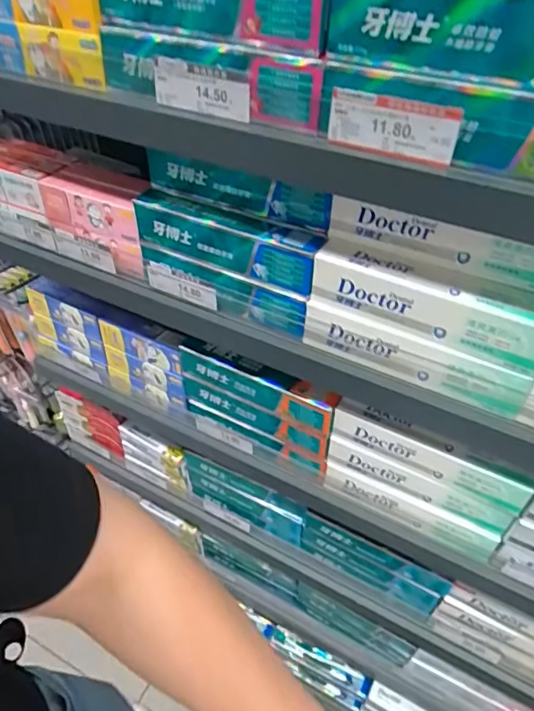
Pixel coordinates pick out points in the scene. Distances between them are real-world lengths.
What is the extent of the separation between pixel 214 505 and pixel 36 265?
1.676ft

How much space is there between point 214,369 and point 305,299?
192mm

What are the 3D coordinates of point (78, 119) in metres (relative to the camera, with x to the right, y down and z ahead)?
(-0.191, -0.240, 0.512)

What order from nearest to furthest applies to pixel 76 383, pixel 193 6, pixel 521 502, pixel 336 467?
1. pixel 193 6
2. pixel 521 502
3. pixel 336 467
4. pixel 76 383

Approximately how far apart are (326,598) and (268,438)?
414mm

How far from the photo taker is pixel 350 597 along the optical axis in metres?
0.881

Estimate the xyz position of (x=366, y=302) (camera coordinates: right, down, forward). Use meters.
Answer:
(0.098, -0.053, 0.502)

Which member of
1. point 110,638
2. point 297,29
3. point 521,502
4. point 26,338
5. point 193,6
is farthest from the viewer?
point 26,338

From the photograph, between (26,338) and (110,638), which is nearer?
(110,638)

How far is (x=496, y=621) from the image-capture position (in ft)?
2.314

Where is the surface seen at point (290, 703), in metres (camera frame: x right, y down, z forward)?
(0.018, 0.261, 0.378)

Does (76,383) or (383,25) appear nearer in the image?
(383,25)

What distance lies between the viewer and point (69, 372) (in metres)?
0.865

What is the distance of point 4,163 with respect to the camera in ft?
2.271

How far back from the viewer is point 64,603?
0.322 m

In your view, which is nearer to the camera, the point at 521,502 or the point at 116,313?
the point at 521,502

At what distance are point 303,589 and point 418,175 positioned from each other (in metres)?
0.817

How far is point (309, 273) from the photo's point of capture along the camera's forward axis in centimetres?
51.8

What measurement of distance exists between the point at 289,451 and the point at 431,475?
0.647ft

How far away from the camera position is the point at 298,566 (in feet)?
2.966

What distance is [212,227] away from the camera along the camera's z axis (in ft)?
1.766

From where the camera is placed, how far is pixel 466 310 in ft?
1.484

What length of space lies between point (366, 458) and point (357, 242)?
278 mm
